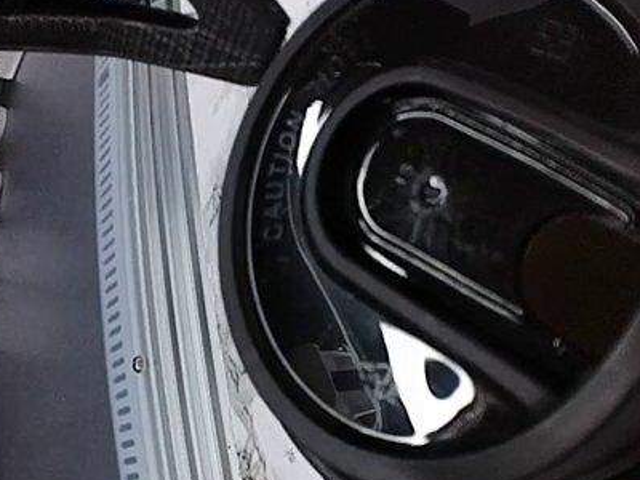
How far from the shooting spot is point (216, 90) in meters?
0.31

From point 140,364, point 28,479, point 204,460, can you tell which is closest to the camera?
point 204,460

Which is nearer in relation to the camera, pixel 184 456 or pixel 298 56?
pixel 298 56

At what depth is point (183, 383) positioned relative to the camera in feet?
0.94

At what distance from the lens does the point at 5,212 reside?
1.891 feet

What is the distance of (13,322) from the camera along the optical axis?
1.640 ft

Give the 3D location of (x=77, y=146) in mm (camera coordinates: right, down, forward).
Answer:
(-209, -85, 446)

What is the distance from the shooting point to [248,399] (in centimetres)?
25.0

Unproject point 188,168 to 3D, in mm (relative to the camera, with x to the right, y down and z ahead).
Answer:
(-77, -43, 317)

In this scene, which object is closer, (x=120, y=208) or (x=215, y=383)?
(x=215, y=383)

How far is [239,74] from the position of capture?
0.313ft

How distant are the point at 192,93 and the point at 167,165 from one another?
0.05 metres

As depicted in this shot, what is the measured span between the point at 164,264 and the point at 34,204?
0.27 meters

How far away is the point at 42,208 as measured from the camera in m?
0.48

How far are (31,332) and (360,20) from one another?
0.49 meters

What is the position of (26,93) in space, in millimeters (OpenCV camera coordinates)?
(-357, -188, 599)

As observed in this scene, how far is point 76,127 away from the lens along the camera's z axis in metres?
0.46

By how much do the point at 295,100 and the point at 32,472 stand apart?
489 millimetres

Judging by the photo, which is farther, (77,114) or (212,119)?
(77,114)

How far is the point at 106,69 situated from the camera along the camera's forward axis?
0.43 meters

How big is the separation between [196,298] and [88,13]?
20.8 cm

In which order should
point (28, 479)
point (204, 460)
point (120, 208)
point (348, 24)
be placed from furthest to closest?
1. point (28, 479)
2. point (120, 208)
3. point (204, 460)
4. point (348, 24)
